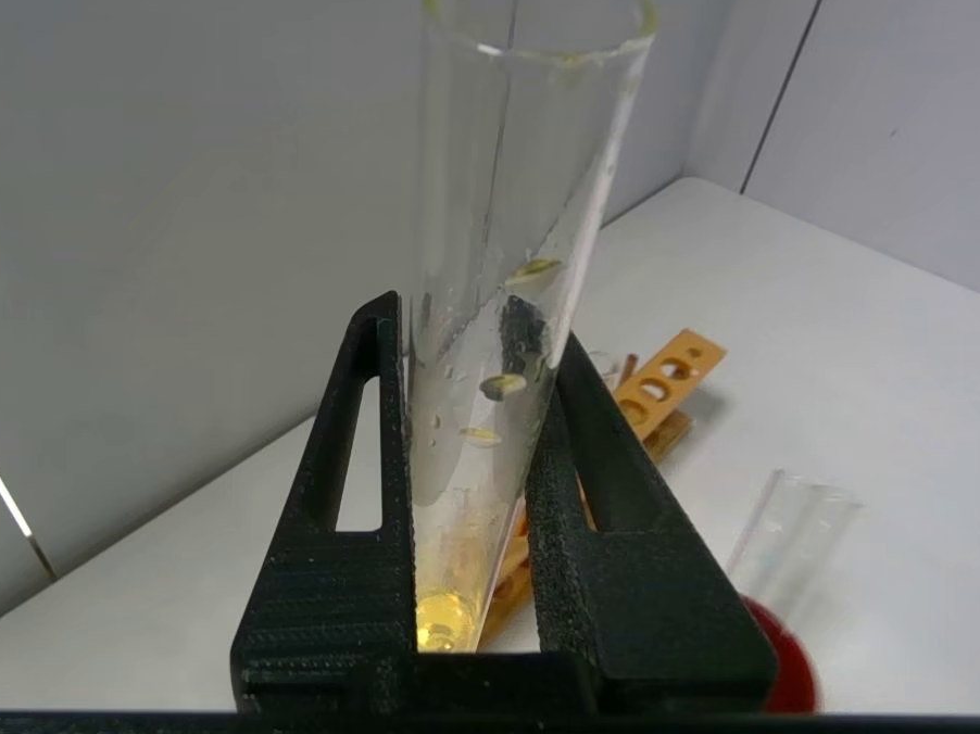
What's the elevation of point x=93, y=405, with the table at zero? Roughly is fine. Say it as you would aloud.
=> One hundred sixteen millimetres.
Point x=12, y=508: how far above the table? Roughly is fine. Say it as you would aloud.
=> Seventy-three millimetres.
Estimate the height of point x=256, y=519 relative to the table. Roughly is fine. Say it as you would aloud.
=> Zero millimetres.
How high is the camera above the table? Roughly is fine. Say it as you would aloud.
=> Four hundred twenty-seven millimetres.
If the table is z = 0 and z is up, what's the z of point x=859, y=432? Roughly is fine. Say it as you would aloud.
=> Zero millimetres.
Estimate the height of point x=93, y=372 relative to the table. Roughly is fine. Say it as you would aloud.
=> One hundred thirty-nine millimetres.
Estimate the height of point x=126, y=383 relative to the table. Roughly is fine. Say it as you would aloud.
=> One hundred nineteen millimetres.
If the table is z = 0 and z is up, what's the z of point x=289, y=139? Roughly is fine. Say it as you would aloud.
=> Two hundred thirty-two millimetres.
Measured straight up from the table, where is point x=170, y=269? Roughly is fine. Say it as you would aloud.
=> One hundred eighty-two millimetres.
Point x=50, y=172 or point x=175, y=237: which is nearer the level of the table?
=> Point x=175, y=237.
